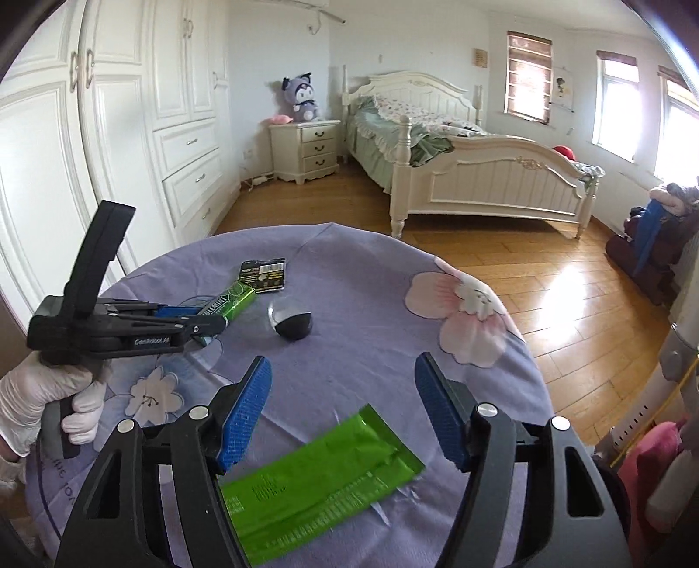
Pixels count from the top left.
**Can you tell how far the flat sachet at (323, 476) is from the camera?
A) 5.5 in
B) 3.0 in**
A

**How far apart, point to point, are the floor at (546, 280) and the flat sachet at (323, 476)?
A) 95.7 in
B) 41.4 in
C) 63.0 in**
C

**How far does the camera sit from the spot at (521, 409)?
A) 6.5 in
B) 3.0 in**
A

